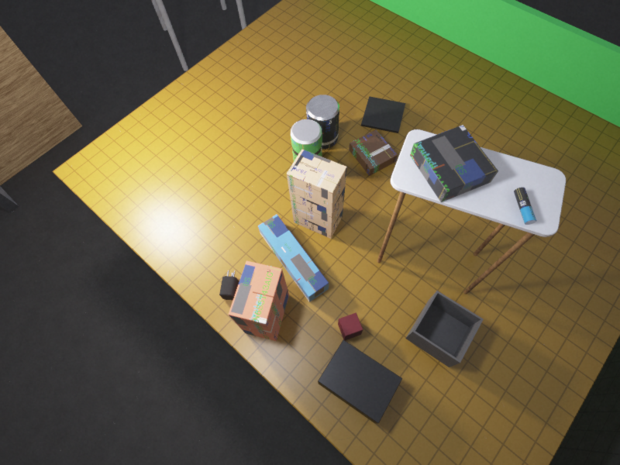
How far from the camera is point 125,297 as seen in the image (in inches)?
64.67

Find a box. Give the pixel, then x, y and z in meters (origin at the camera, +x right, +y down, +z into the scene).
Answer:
(373,152), at (0.146, -0.185, 0.907)

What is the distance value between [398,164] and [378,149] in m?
0.36

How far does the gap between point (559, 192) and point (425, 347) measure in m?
0.35

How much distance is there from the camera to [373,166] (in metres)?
0.89

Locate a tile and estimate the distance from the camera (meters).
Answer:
[383, 115], 0.981 meters

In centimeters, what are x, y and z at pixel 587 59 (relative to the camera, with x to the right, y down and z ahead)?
(63.0, -39.4, 89.4)

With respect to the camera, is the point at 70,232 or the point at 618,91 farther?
the point at 70,232

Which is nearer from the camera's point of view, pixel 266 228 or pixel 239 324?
pixel 239 324

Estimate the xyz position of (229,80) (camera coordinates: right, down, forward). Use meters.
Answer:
(-0.218, -0.408, 1.056)

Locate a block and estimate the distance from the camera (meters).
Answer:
(349, 326), 0.717 meters

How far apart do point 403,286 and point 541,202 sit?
0.33 meters

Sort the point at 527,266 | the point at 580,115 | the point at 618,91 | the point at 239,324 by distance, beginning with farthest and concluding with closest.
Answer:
the point at 580,115, the point at 618,91, the point at 527,266, the point at 239,324

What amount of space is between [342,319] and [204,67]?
0.79 meters

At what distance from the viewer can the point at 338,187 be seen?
2.291 ft

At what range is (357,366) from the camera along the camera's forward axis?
0.68 metres

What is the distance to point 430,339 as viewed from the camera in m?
0.75

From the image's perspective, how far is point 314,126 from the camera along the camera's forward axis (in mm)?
825

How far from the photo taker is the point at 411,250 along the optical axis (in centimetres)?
82.9

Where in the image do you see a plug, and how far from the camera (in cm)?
[229, 287], 76.9 cm

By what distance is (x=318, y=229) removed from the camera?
834 mm
